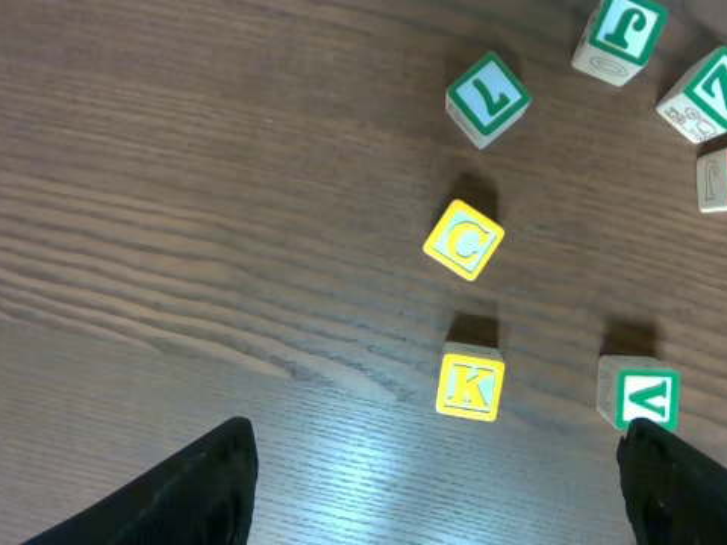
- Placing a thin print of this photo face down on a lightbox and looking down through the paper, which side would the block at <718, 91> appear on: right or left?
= left
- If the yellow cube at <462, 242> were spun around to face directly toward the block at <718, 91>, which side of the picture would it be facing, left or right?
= right
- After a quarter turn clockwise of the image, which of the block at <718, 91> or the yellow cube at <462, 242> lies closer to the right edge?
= the block
